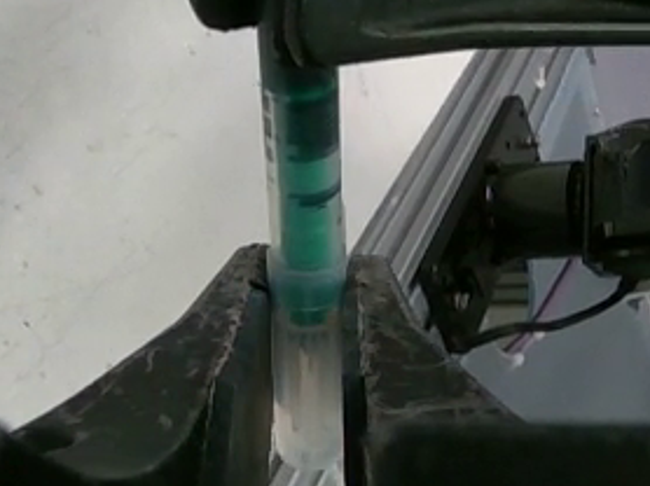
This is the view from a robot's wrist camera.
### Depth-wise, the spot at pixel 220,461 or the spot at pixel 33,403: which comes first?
spot at pixel 220,461

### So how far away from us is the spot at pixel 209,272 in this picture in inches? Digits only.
14.4

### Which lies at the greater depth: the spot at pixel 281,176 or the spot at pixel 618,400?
spot at pixel 618,400

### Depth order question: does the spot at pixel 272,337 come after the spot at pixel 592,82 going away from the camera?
no

